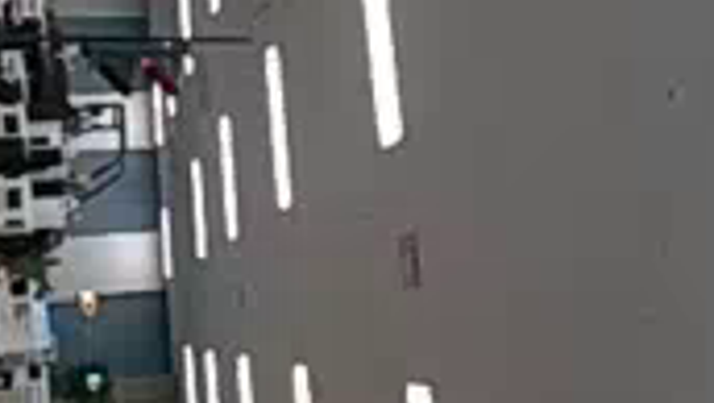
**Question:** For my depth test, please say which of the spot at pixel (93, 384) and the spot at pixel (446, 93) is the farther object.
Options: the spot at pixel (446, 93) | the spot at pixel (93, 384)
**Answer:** the spot at pixel (93, 384)

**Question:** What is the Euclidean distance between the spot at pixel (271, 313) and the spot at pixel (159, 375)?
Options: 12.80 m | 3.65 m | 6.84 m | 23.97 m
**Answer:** 6.84 m

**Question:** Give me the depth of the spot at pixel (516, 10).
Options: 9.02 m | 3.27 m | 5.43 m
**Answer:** 3.27 m

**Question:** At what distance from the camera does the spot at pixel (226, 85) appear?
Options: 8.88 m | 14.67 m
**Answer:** 8.88 m

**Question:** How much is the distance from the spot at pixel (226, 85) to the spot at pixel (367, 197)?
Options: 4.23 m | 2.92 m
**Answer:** 4.23 m

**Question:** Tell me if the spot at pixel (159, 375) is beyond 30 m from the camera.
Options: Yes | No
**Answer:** No

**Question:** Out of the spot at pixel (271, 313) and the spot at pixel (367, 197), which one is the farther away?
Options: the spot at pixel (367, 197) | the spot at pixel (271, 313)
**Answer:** the spot at pixel (271, 313)

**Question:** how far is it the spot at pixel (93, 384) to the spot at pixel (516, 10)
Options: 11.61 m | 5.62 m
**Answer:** 11.61 m

